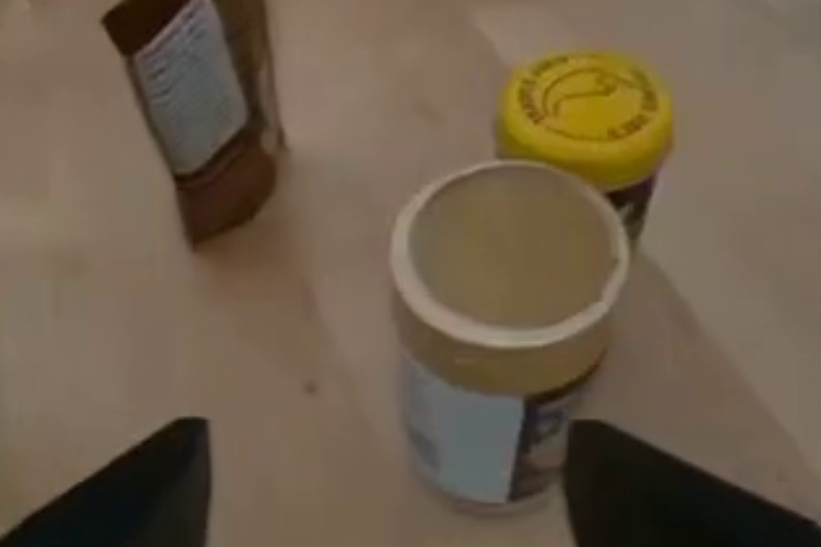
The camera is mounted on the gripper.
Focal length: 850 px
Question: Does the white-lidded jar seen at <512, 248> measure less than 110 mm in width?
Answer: yes

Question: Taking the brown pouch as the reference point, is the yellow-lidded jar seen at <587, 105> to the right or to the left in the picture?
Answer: right

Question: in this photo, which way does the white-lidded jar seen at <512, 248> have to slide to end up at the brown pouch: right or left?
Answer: left

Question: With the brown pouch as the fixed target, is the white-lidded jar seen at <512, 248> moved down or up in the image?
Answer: up

